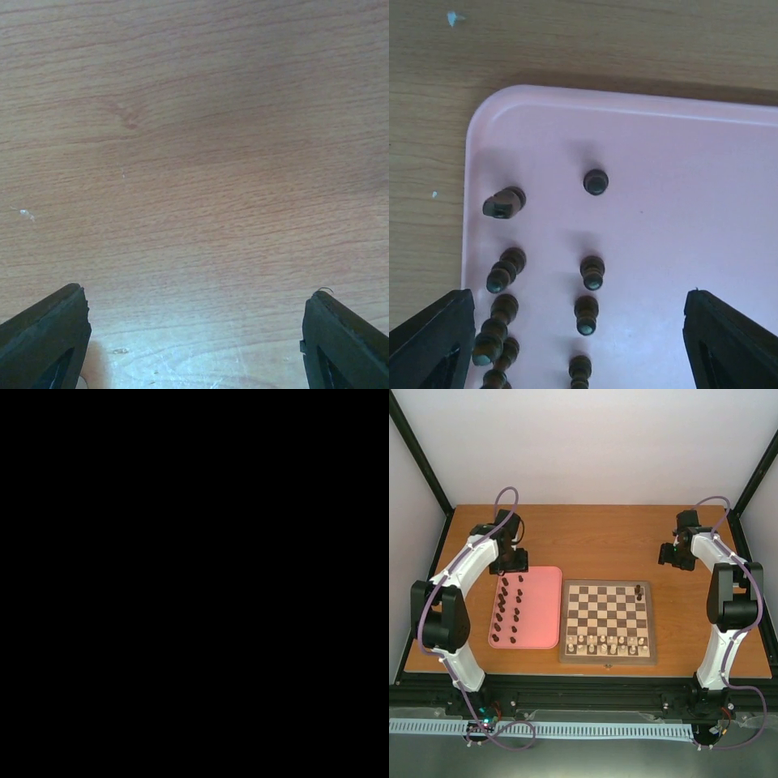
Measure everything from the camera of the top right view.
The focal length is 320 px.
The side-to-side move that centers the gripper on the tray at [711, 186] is 8.1 centimeters right.
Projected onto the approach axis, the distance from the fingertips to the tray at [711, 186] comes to 10.8 centimeters.
